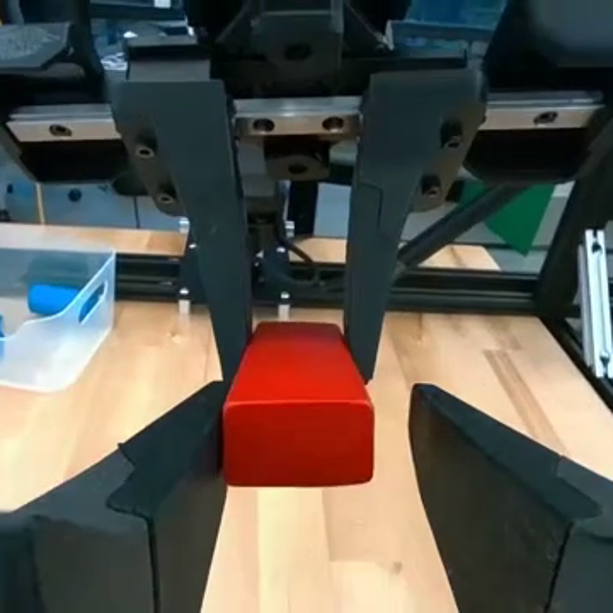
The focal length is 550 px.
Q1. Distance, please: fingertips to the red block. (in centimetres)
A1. 1.7 cm

